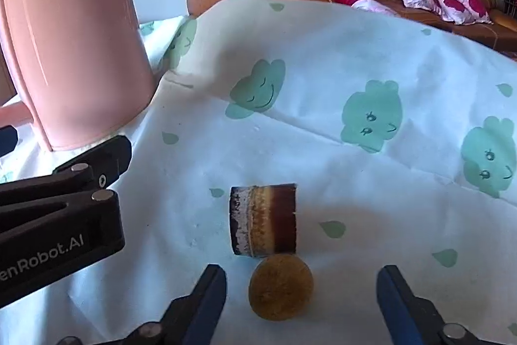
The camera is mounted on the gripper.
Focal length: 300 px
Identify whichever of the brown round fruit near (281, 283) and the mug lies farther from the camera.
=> The mug.
